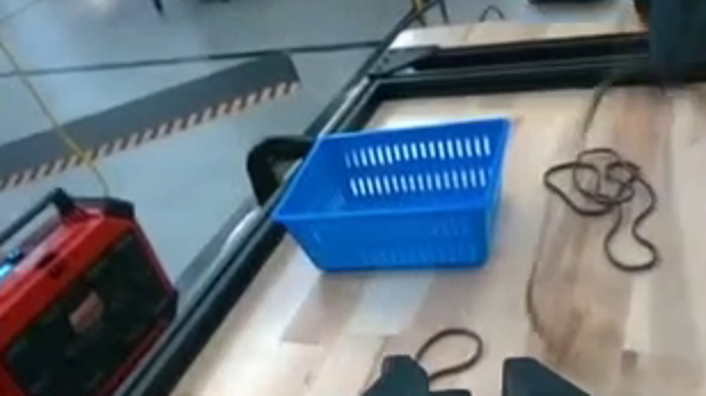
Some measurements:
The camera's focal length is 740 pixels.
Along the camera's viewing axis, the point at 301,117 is 2.86 meters out.
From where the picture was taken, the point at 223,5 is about 4.42 meters away.
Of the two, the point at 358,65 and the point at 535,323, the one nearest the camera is the point at 535,323.
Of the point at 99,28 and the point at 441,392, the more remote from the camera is the point at 99,28.
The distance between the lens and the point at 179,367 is 0.49 meters.
